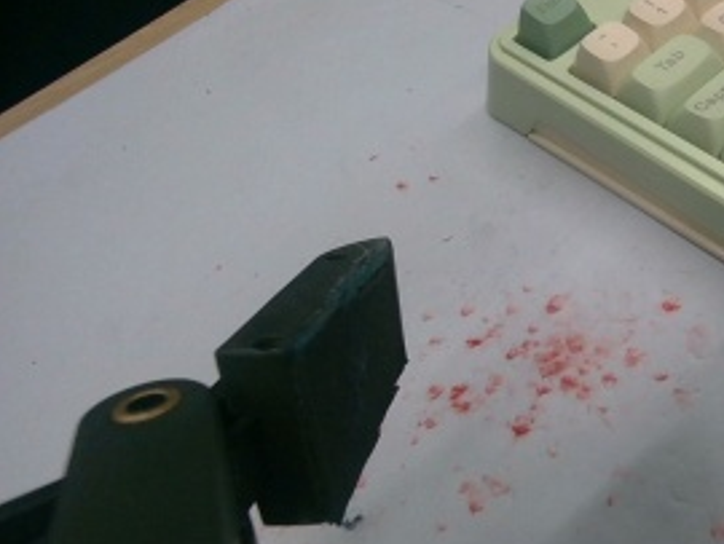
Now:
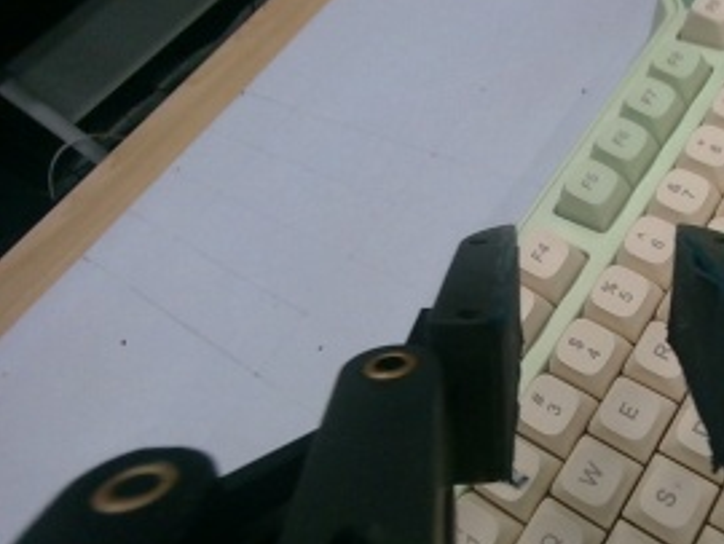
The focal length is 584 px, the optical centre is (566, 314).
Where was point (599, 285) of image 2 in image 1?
out of view
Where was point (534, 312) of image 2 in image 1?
out of view
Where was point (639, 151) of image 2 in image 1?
out of view
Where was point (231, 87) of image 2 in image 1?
out of view
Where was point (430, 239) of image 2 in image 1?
out of view
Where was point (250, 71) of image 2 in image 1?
out of view
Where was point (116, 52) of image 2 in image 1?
out of view
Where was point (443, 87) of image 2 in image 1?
out of view
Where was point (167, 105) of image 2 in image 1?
out of view
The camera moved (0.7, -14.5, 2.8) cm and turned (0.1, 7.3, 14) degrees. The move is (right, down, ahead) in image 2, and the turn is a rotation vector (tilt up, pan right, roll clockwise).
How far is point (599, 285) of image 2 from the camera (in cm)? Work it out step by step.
Same point in image 1: out of view, so can't triangulate
Depth by eye ≈ 16.5 cm
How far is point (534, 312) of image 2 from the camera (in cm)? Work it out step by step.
Same point in image 1: out of view, so can't triangulate
Depth by eye ≈ 16.7 cm
